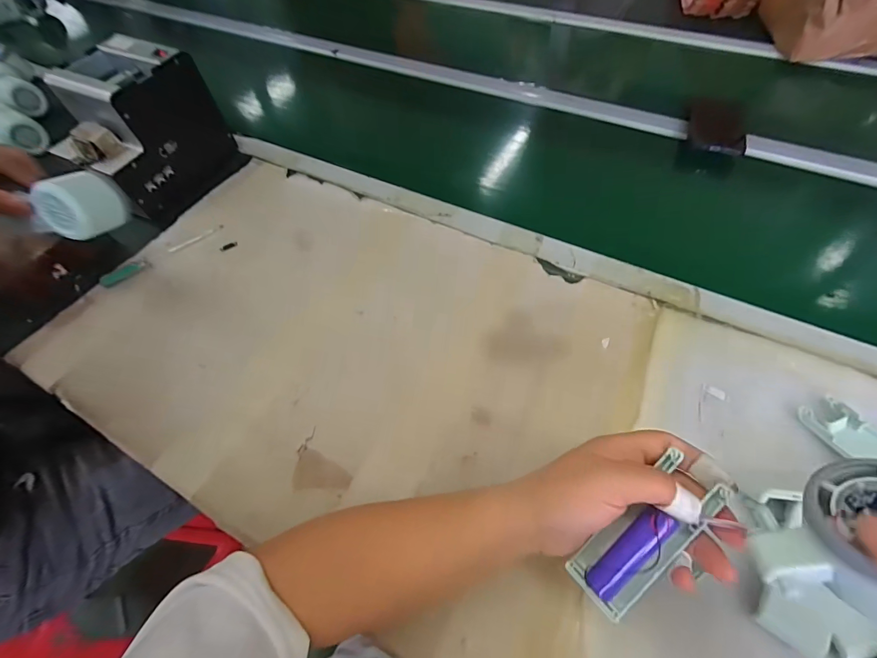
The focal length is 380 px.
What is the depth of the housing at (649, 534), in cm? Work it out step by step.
Edge pixels: (721, 472), (598, 608)
Physical size ≈ 11.2 cm
Apparent size = √((721 - 598)² + (608 - 472)²) = 183 px
Distance from the camera = focal length · physical size / apparent size = 380 · 11.2 / 183 = 23.3 cm
